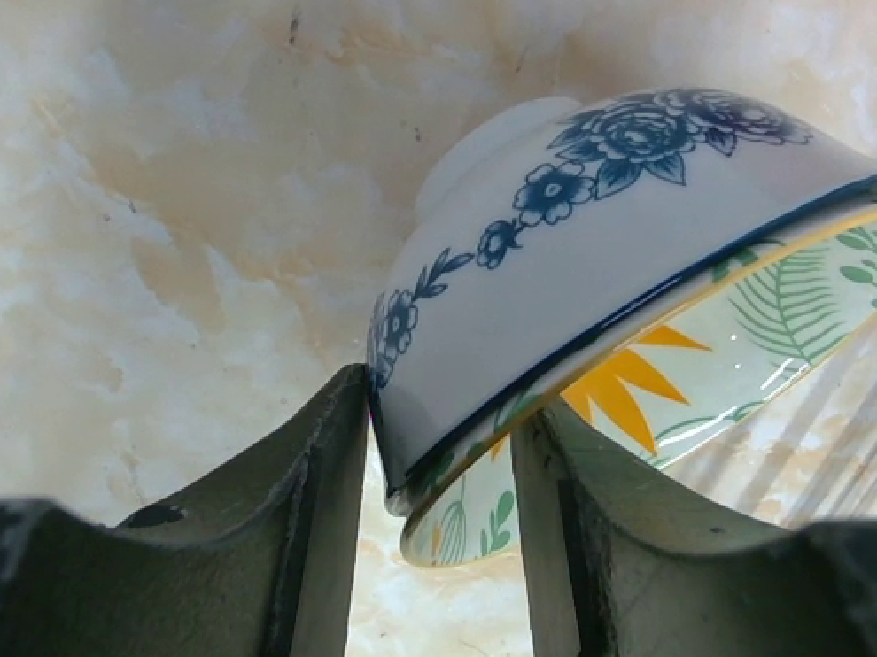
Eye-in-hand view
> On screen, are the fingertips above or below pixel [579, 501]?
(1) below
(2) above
2
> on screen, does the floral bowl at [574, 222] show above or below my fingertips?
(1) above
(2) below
1
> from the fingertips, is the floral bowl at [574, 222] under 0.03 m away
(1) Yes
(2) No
2
